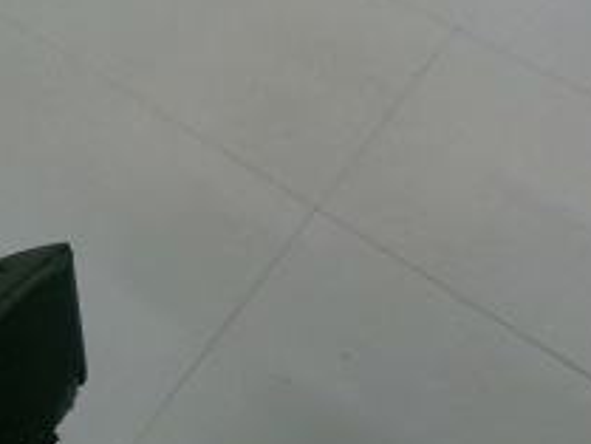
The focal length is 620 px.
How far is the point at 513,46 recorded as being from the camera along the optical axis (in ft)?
0.755

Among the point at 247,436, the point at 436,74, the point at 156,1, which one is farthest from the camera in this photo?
the point at 156,1

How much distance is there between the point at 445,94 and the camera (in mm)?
222

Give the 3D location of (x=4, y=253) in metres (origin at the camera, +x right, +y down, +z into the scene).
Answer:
(-0.096, 0.010, 0.207)

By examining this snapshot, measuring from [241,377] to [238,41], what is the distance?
128 mm

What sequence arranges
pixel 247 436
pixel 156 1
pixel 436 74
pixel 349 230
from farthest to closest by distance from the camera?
pixel 156 1 > pixel 436 74 > pixel 349 230 > pixel 247 436

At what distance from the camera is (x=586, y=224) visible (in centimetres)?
19.8

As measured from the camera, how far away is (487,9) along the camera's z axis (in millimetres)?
238

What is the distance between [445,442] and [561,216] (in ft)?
0.275

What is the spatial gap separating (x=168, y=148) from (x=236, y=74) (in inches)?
1.52

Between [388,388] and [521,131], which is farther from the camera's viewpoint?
[521,131]

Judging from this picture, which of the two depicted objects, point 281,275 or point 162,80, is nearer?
point 281,275

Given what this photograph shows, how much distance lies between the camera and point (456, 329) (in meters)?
0.186

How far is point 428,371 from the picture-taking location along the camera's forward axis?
181 millimetres

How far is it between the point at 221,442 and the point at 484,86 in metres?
0.152

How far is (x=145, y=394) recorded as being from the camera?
0.184 metres

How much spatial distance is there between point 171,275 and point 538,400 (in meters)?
0.119

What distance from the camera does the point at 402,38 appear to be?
9.22 inches

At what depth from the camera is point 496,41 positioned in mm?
231

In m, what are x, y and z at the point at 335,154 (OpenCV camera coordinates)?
(0.014, -0.024, 0.214)

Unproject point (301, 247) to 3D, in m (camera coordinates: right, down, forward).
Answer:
(0.002, 0.008, 0.200)

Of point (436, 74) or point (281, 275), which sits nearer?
point (281, 275)

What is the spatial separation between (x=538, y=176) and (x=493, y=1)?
0.260 ft
